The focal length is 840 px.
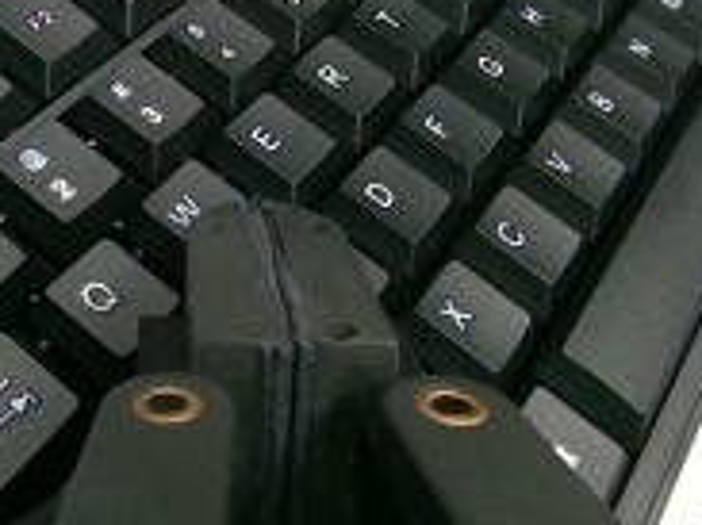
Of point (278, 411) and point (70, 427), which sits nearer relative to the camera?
point (278, 411)

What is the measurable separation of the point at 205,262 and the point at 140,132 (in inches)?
1.61

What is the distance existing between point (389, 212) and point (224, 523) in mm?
78

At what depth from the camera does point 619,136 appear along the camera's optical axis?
6.05 inches

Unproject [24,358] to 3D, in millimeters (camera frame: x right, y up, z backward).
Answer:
(-40, -12, -98)

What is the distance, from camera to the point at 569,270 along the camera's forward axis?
0.137 meters

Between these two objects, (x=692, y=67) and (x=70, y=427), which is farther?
(x=692, y=67)

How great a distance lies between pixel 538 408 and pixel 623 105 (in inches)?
2.54

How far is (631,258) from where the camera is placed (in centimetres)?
14.1

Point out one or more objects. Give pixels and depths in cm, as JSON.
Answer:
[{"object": "keyboard", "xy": [443, 47], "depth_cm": 15.3}]

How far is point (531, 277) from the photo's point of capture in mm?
132

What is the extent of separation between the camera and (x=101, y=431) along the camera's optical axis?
0.063 meters

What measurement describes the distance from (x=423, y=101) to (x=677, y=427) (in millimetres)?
62

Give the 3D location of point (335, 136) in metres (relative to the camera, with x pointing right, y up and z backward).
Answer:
(-0.003, 0.021, -0.138)

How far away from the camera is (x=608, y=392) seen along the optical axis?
126 mm

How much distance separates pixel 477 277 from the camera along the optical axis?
0.128 metres

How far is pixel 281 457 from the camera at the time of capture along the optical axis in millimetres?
77

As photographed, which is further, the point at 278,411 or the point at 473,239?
the point at 473,239
